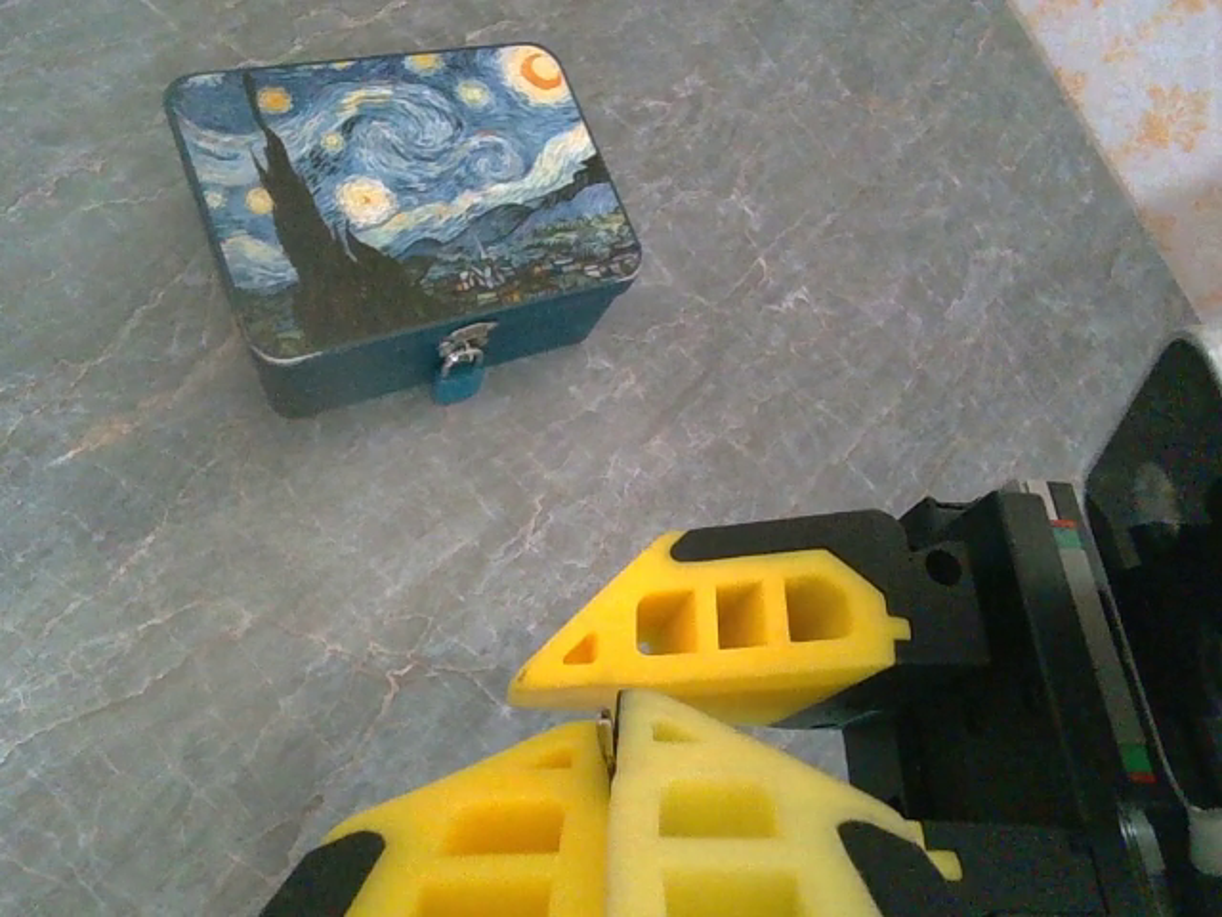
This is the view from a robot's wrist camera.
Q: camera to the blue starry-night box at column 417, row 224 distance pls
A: 312 mm.
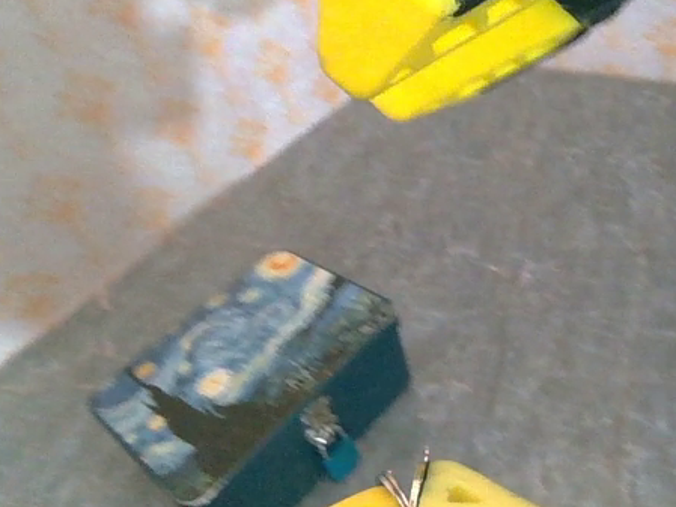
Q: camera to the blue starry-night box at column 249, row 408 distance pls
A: 348 mm.
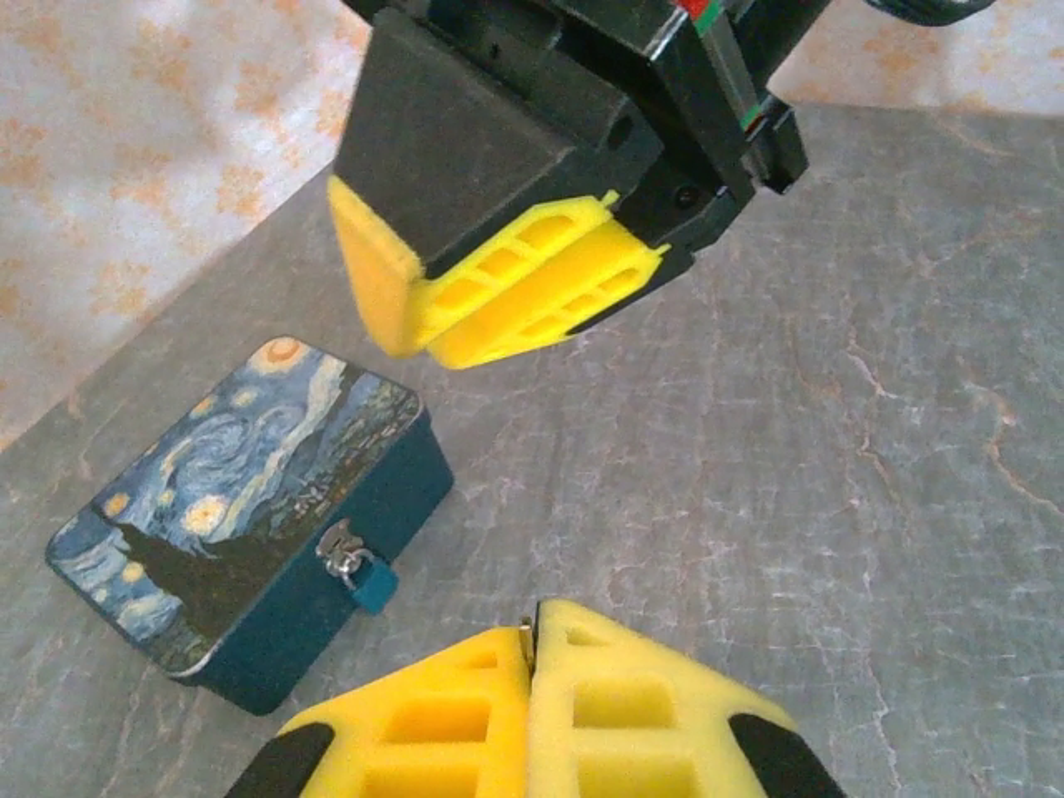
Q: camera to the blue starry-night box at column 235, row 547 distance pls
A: 310 mm.
